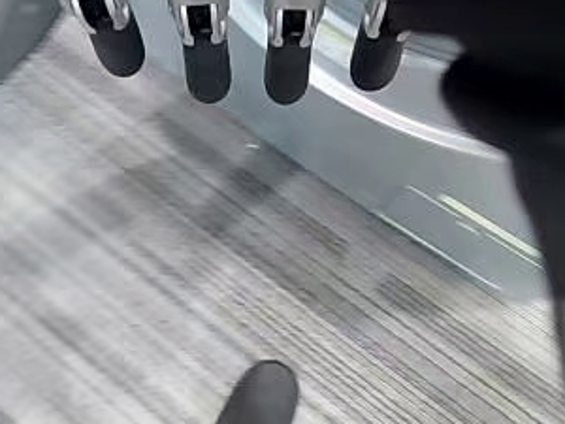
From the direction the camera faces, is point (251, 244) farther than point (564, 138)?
Yes

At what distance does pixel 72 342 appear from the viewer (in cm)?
57.2

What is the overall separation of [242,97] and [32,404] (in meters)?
0.352

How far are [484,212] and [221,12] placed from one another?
14.61 inches

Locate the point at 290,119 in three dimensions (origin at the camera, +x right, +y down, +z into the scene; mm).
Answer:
(8, -86, 538)

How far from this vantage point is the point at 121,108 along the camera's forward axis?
25.05 inches

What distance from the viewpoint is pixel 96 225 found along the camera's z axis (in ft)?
1.974

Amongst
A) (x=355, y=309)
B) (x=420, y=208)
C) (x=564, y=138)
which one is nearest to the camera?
(x=564, y=138)

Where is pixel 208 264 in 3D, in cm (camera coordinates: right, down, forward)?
(-7.6, 5.3, 60.1)

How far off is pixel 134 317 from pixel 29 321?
0.101 m

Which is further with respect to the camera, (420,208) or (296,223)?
(296,223)

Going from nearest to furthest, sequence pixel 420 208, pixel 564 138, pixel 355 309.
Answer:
pixel 564 138, pixel 420 208, pixel 355 309

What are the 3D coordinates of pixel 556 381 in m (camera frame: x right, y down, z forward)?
(0.266, 0.164, 0.599)

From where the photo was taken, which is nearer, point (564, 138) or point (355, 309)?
point (564, 138)

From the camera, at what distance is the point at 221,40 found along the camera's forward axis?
0.549ft

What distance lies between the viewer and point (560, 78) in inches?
2.08

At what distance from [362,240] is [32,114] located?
38.1cm

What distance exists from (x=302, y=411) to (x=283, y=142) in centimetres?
26.1

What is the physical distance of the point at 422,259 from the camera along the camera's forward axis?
61.9 cm

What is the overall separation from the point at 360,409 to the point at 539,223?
548mm

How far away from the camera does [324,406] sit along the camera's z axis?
576mm

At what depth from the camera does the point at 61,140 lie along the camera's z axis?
0.621 metres

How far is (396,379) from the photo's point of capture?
0.587m
